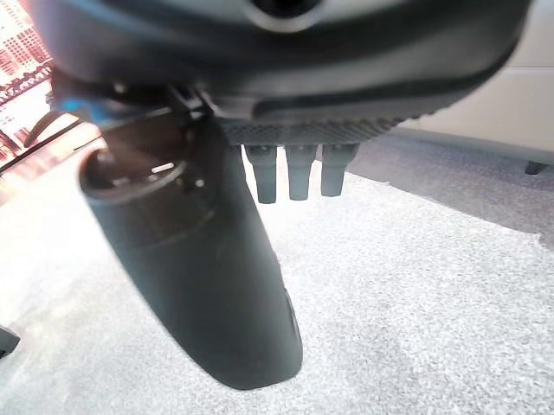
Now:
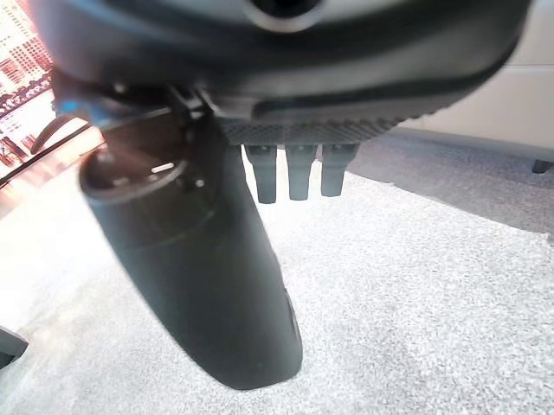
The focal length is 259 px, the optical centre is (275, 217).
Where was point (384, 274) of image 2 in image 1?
[378, 272]
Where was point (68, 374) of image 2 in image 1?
[60, 370]
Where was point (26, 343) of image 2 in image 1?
[17, 338]
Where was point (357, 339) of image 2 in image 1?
[351, 336]
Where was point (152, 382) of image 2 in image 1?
[145, 378]
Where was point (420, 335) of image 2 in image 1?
[412, 333]
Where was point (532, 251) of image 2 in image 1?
[524, 251]
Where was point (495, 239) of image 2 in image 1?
[488, 239]
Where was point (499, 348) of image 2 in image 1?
[491, 346]
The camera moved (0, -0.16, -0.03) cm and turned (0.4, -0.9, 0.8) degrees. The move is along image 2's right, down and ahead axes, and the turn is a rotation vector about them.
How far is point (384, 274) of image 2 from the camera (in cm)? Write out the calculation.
In image 1: (378, 272)
Lens distortion: small
With the camera's turn undone = (378, 272) rotated by (-0.4, 0.9, -0.8) degrees = (384, 273)
Shift in y = 273 − 274 = -1 px, too small to triangulate
Estimated depth ≈ 47.6 cm
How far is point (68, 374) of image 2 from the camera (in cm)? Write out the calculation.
In image 1: (60, 370)
Lens distortion: small
With the camera's turn undone = (60, 370) rotated by (-0.4, 0.9, -0.8) degrees = (68, 373)
Shift in y = 373 − 374 = -1 px, too small to triangulate
Estimated depth ≈ 59.9 cm
